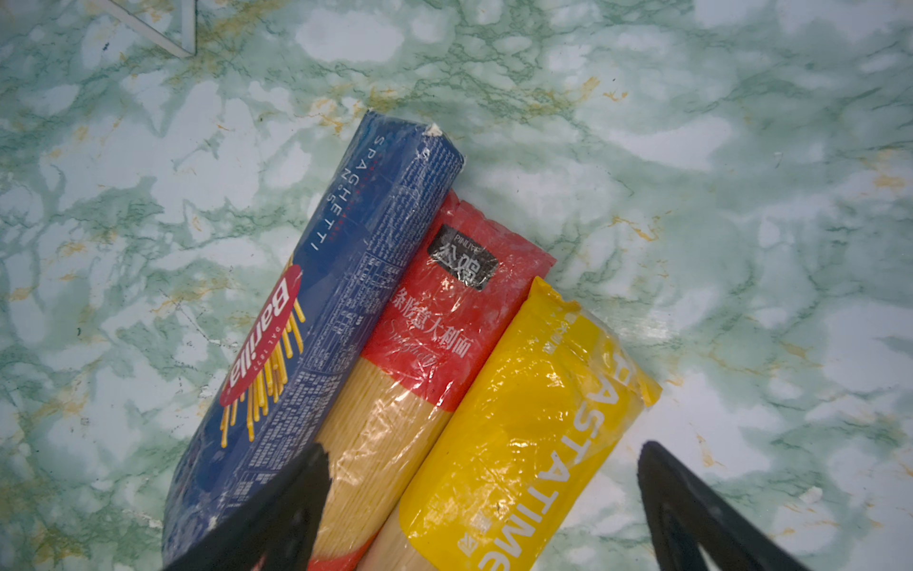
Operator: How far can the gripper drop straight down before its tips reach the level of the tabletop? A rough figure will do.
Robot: 106 mm
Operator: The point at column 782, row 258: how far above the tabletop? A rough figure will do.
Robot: 0 mm
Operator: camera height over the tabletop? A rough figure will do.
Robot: 201 mm
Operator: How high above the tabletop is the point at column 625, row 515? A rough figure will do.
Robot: 0 mm
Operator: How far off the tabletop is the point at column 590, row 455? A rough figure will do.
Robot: 25 mm
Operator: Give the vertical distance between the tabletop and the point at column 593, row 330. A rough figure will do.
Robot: 27 mm
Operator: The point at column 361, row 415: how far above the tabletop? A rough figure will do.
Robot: 33 mm
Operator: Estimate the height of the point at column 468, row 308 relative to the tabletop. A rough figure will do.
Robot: 28 mm
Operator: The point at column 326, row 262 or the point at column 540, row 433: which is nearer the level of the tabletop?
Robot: the point at column 540, row 433
